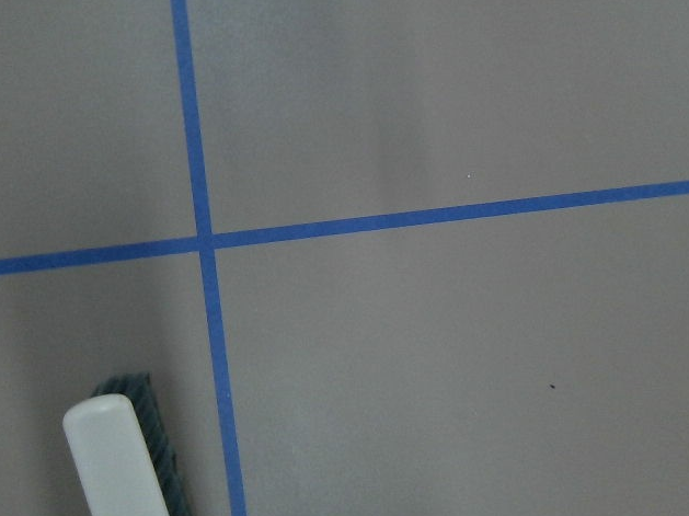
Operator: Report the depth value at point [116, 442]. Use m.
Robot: 0.285
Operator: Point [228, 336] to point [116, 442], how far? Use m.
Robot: 0.093
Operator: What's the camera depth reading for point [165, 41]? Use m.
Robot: 0.352
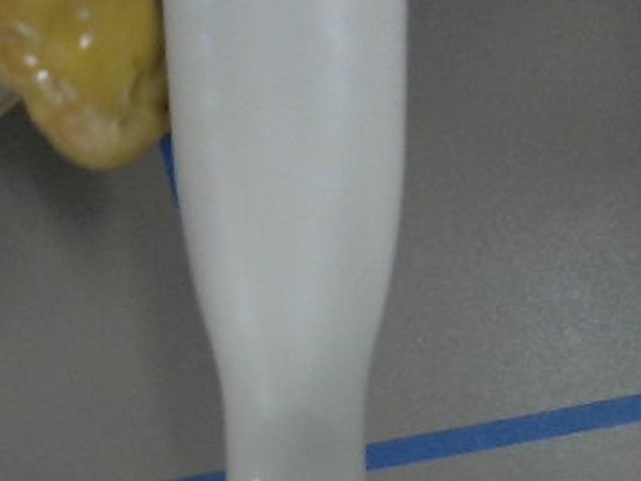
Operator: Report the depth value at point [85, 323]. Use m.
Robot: 0.233
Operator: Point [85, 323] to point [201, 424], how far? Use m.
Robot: 0.048
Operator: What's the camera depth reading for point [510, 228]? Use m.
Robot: 0.236
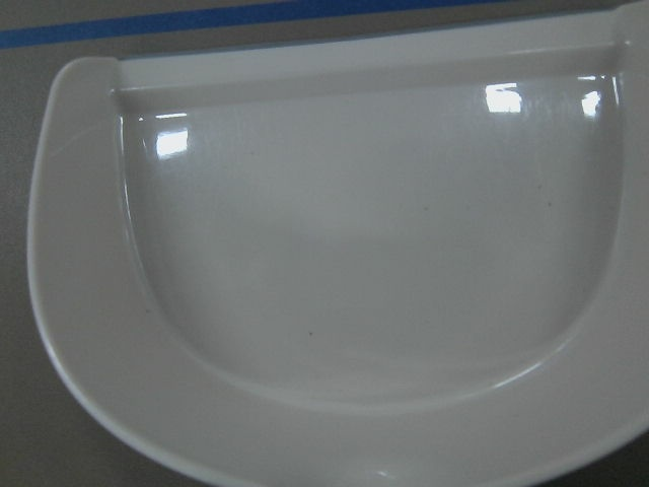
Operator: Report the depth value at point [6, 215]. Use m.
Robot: 0.215
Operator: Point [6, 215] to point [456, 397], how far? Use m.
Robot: 0.209
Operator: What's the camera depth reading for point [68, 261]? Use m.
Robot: 0.182
